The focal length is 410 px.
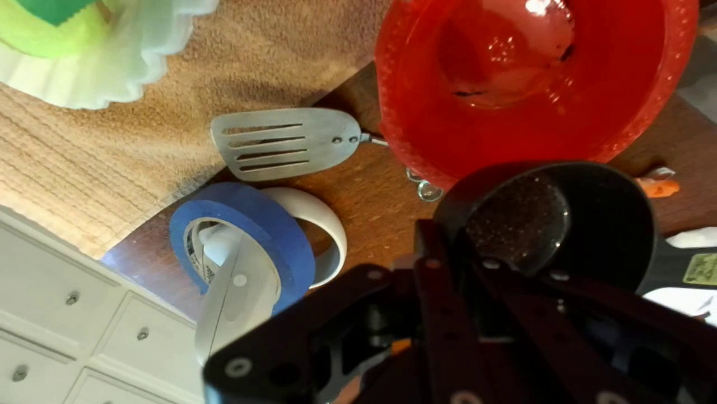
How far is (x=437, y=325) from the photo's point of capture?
0.301 feet

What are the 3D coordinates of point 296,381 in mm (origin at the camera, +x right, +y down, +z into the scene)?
(-14, 37, 86)

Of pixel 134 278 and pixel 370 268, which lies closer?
pixel 370 268

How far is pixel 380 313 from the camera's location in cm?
11.9

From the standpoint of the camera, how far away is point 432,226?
0.525ft

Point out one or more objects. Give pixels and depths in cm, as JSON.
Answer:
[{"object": "black pot", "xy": [613, 224], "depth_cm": 16.8}, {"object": "slotted spatula", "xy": [286, 143], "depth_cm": 25.2}]

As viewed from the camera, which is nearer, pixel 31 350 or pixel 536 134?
pixel 536 134

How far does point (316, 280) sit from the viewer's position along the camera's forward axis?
0.328 meters

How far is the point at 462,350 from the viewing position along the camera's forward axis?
8.3 centimetres

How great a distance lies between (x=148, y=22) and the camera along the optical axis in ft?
0.598

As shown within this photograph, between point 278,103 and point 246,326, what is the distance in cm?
13.5

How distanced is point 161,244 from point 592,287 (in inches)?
12.95

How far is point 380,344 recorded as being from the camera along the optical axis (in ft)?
0.403

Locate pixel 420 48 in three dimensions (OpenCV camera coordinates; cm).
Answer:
(3.0, -8.0, 21.1)

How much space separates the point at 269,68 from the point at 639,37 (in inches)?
7.66

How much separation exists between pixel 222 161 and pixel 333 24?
0.400 feet

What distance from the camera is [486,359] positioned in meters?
0.088

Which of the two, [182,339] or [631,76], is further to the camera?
[182,339]
